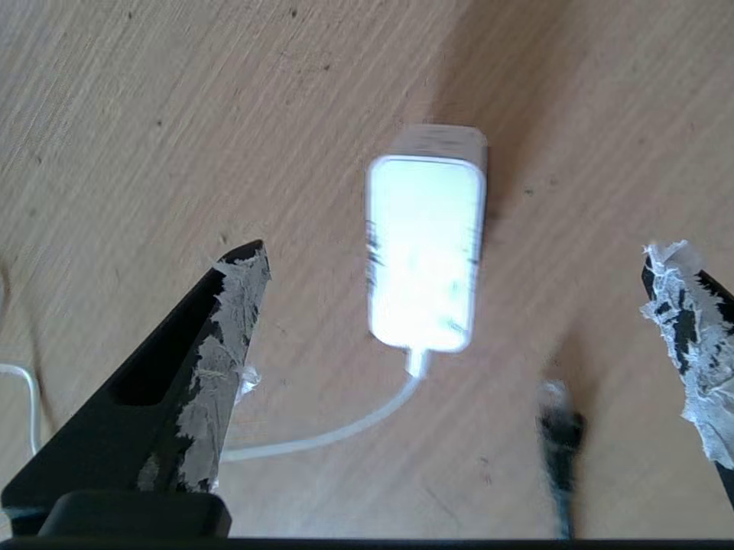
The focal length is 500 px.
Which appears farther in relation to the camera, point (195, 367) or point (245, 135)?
point (245, 135)

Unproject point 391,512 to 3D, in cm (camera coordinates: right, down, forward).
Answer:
(1.0, 10.1, 20.9)

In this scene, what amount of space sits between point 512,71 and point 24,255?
0.716ft

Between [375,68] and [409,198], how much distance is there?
8.2 cm

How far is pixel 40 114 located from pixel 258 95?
96mm

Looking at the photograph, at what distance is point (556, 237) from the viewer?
17.7 cm

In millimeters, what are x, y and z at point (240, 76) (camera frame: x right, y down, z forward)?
(-48, -76, 195)

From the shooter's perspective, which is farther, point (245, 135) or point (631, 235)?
point (245, 135)

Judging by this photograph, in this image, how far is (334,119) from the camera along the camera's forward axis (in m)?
0.19

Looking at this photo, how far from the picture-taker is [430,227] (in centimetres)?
12.6

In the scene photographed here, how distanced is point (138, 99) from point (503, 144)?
0.475ft

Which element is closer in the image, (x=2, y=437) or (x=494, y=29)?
(x=494, y=29)

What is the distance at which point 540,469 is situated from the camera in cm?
19.0

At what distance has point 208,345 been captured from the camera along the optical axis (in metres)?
0.09

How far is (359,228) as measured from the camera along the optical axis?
0.636 feet

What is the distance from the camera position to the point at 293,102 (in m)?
0.19

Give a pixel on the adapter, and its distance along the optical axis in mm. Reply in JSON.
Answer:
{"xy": [427, 252], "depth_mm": 130}

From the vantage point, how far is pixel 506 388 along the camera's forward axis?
18.9cm
